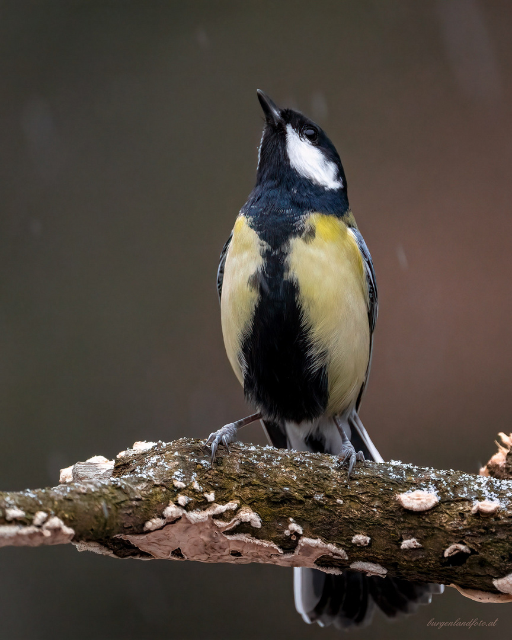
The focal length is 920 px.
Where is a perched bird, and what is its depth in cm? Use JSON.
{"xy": [306, 331], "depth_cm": 22.0}
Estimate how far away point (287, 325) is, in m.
0.22
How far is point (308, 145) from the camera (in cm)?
24.6
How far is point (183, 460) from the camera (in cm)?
19.3
